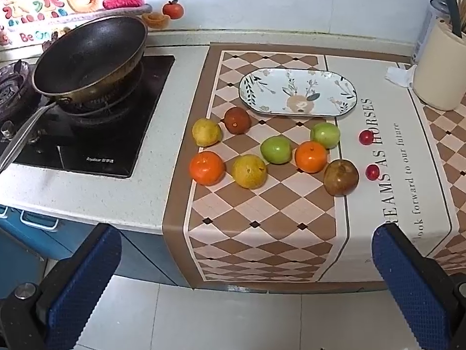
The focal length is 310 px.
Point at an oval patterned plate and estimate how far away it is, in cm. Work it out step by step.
Pixel: (298, 92)
Opposite edges: (238, 90), (356, 95)
Size in pixels = sqrt((356 - 238)^2 + (95 - 90)^2) = 118 px
True size ≈ 28.3 cm
Depth = focal length * true size / size in pixels = 310 * 28.3 / 118 = 74.3 cm
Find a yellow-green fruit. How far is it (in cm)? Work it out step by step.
Pixel: (248, 171)
Opposite edges: (239, 155), (259, 187)
Size in pixels = sqrt((259 - 239)^2 + (187 - 155)^2) = 38 px
True size ≈ 6.8 cm
Depth = focal length * true size / size in pixels = 310 * 6.8 / 38 = 55.5 cm
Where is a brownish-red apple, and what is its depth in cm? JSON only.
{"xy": [341, 178], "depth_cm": 52.6}
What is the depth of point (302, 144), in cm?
58.4
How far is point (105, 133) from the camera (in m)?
0.664
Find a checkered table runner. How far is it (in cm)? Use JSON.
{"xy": [263, 226], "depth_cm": 52.3}
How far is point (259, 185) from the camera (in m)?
0.558
